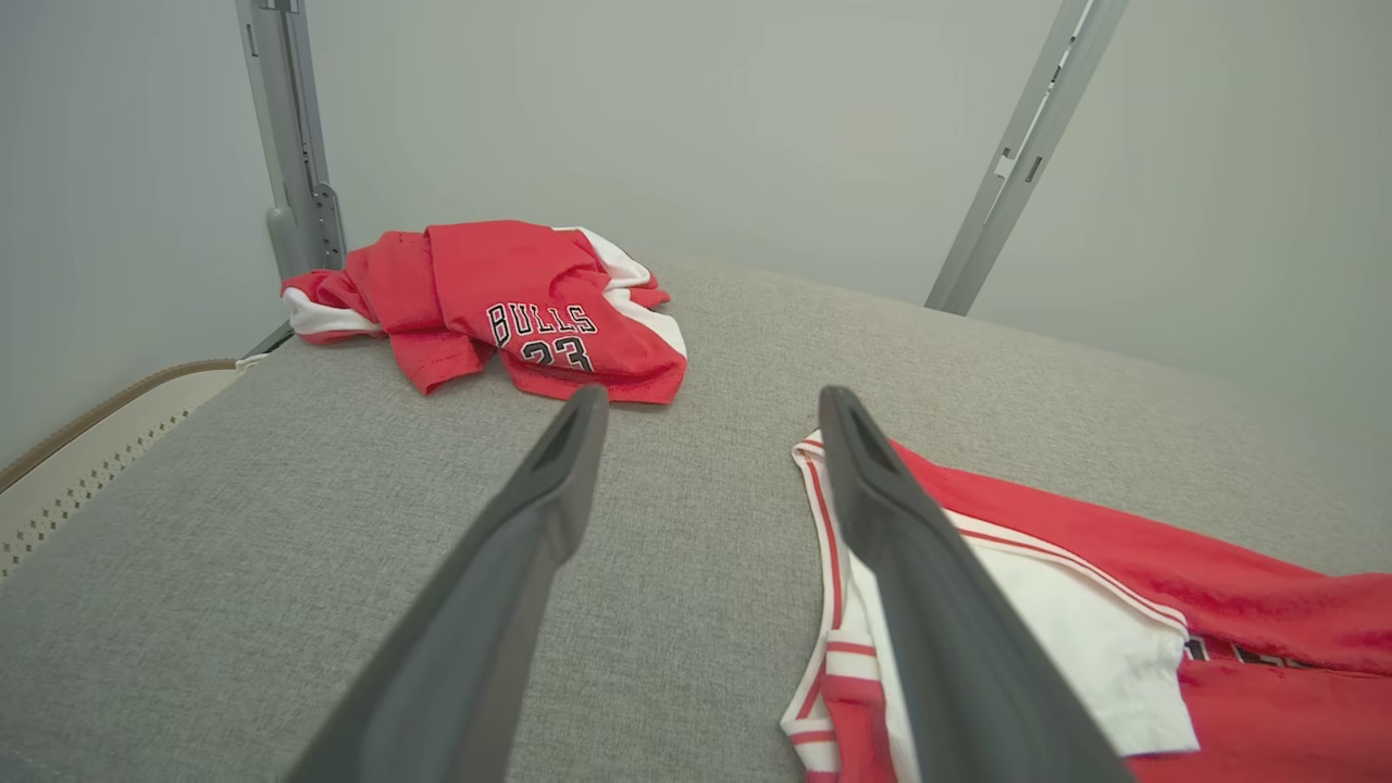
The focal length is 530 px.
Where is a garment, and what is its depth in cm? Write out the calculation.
Location: (471, 289)
Endpoints: (282, 299), (668, 315)
Size in the image = √((668 - 282)² + (315 - 299)²) = 386 px
Actual size ≈ 24.0 cm
Distance from the camera = focal length × actual size / size in the image = 530 × 24.0 / 386 = 33.0 cm
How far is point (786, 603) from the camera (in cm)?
23.2
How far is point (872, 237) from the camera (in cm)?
80.4
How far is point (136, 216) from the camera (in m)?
0.502
